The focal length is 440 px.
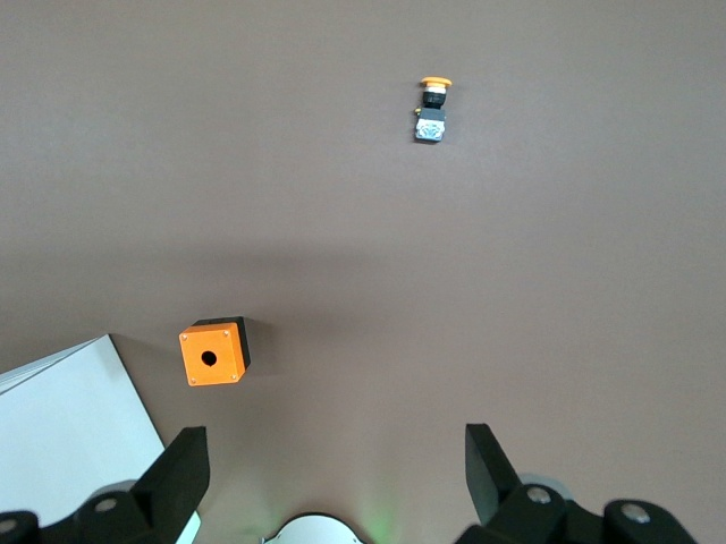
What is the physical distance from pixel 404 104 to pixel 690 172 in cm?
39.8

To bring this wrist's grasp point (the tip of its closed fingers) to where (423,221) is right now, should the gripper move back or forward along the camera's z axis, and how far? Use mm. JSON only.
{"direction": "forward", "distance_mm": 451}

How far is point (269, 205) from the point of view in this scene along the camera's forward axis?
617 mm

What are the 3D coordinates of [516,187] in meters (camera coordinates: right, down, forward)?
(0.207, -0.119, 0.602)

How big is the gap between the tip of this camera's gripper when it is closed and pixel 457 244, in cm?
48.8

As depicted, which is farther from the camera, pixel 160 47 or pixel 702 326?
pixel 702 326

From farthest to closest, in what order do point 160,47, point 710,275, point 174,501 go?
1. point 710,275
2. point 160,47
3. point 174,501

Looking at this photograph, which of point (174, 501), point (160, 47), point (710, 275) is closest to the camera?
point (174, 501)

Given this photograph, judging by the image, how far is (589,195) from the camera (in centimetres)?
60.0

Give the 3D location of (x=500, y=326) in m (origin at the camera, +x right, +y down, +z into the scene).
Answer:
(0.198, 0.078, 0.642)

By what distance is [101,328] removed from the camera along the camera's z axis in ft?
2.171

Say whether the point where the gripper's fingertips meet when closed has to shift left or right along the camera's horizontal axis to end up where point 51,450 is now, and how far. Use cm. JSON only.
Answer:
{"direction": "left", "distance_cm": 34.7}

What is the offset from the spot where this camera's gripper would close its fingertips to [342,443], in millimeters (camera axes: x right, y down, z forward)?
(-27, 208, 526)

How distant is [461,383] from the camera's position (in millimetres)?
662

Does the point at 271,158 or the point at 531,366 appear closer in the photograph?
the point at 271,158

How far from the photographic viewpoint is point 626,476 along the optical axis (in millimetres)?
685

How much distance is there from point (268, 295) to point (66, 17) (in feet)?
1.488

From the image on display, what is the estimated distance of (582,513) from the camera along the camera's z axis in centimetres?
10.6

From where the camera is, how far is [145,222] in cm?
62.7

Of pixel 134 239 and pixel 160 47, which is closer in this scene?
pixel 160 47

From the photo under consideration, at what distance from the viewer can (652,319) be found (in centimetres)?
63.2

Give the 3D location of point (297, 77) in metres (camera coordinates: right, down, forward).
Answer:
(-0.091, -0.261, 0.582)

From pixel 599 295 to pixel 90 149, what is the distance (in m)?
0.751

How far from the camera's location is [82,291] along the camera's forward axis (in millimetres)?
651

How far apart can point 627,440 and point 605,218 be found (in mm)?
349

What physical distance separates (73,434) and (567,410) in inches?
26.72

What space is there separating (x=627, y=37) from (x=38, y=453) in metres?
0.861
